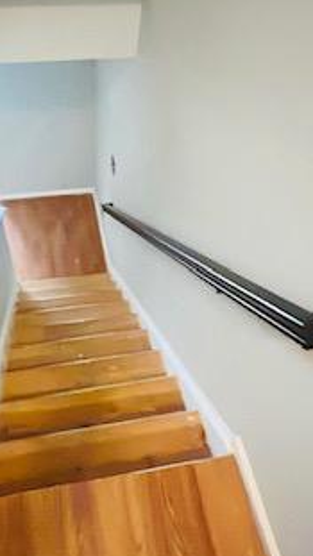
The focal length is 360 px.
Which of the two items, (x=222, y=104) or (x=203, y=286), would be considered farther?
(x=203, y=286)

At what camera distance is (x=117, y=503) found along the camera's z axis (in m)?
1.20

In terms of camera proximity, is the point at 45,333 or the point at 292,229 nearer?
the point at 292,229

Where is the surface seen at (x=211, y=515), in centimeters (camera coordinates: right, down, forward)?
(15, 71, 122)

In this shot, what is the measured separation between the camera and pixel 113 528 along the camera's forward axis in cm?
117

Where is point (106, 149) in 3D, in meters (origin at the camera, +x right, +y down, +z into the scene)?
(-0.50, -1.26, 3.20)

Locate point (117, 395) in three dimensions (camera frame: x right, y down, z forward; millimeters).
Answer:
(-200, 515, 1702)

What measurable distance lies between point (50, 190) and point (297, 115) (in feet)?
12.3

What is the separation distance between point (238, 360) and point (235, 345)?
46 mm

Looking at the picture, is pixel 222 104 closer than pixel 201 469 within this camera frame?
Yes

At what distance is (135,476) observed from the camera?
1254 millimetres

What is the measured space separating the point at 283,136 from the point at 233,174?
0.27m

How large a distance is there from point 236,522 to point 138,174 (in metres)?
1.77

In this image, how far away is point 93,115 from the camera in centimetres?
352

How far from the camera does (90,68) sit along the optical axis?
3231 mm

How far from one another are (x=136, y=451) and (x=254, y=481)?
0.45 meters

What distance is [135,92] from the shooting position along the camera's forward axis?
2.07 m

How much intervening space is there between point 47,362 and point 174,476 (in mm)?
1072

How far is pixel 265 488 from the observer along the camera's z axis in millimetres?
1173

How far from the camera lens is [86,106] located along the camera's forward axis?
3467 millimetres

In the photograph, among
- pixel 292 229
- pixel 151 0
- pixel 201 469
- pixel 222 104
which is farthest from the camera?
pixel 151 0

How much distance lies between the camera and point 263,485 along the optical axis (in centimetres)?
118

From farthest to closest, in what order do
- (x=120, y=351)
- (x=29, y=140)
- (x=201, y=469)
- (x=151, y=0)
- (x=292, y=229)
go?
(x=29, y=140) > (x=120, y=351) > (x=151, y=0) > (x=201, y=469) > (x=292, y=229)
